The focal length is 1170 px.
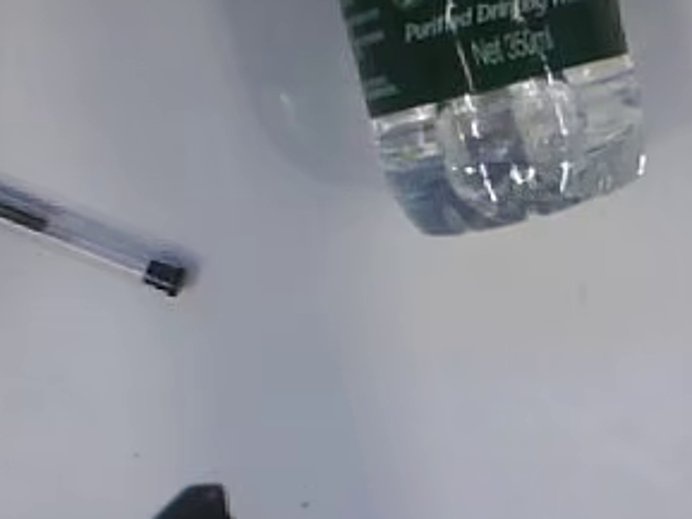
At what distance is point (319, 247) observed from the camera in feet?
1.01

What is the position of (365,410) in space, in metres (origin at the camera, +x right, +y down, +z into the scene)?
(0.005, 0.040, 0.314)

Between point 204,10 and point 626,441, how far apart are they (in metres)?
0.15

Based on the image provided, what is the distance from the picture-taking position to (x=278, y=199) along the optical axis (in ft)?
1.01

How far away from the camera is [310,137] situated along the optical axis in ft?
1.00

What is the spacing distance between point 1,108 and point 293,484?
12.2 centimetres

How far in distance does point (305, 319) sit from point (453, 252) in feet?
0.14

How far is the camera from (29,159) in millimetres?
314

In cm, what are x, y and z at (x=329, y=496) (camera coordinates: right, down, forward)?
(-0.4, 6.4, 31.9)

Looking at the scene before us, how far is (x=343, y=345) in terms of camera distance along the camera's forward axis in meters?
0.31

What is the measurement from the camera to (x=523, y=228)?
0.30 m

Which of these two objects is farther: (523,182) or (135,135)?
(135,135)

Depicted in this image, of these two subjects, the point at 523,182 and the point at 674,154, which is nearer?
the point at 523,182

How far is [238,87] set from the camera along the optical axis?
0.30 m

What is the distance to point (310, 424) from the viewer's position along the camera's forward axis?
1.038 ft

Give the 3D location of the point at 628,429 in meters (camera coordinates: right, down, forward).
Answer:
(0.075, 0.045, 0.305)

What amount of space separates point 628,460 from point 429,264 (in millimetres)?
75

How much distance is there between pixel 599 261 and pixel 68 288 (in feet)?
0.45

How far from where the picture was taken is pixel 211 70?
304mm

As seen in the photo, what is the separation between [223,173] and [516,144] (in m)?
0.09
